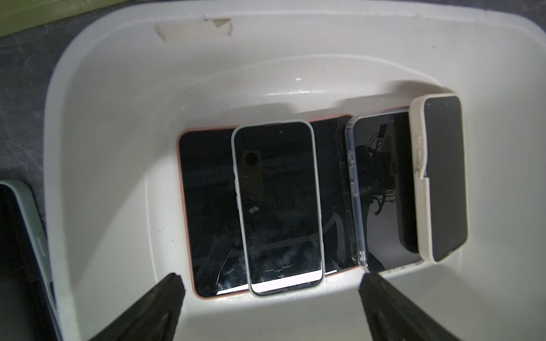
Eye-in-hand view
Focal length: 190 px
Depth-wise, point 452,312 exceeds the orange-cased phone seen at 206,206 by 0.04 meters.
Looking through the camera, the white-cased phone seen at 277,206 is about 0.17 meters away.
Point 196,104 sits 0.17 meters from the camera.
The 3D distance between the white-cased phone seen at 277,206 and the orange-cased phone seen at 206,206 comes to 0.06 meters.
The Euclidean distance from point 196,104 to point 475,85 measures 0.27 meters.
Relative to the camera, point 214,179 sits at a depth of 0.17 meters.
In camera coordinates, point 470,289 has a depth of 0.21 meters.
The picture puts point 191,313 at a depth of 0.18 meters.
